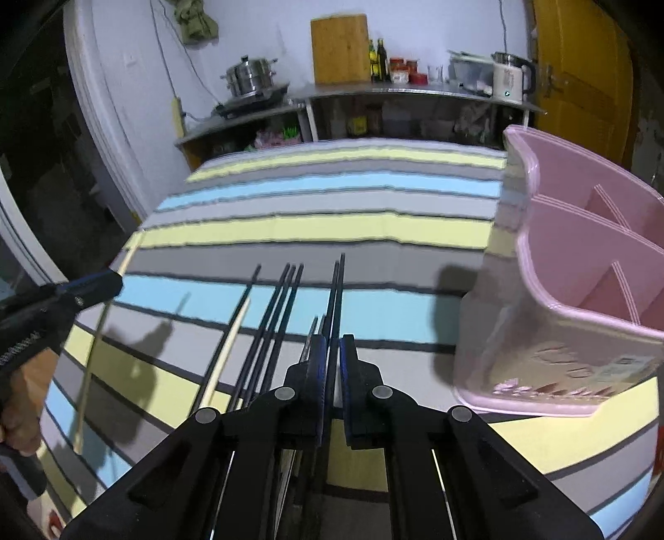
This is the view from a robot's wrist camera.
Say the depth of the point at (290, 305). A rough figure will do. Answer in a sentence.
The distance between the camera and the point at (290, 305) comes out to 212 mm.
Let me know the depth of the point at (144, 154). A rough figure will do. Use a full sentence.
The z-distance from the camera to the point at (144, 154) is 891 mm.
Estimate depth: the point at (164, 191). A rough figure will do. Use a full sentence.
Looking through the camera, the point at (164, 191) is about 1088 mm away.
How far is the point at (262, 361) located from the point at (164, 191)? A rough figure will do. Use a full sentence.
The estimated distance from the point at (164, 191) to the point at (262, 361) is 1329 mm.
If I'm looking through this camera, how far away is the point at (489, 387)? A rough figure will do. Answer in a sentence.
The distance between the camera and the point at (489, 387) comes out to 116 mm.
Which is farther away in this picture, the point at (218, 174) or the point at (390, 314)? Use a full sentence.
In terms of distance to the camera, between the point at (218, 174) and the point at (390, 314) the larger belongs to the point at (218, 174).
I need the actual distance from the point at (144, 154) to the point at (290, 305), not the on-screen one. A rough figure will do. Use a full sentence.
The segment joining the point at (144, 154) and the point at (290, 305) has a length of 1267 mm.
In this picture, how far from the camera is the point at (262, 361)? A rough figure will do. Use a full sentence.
The estimated depth of the point at (262, 361) from the camera is 182 mm.
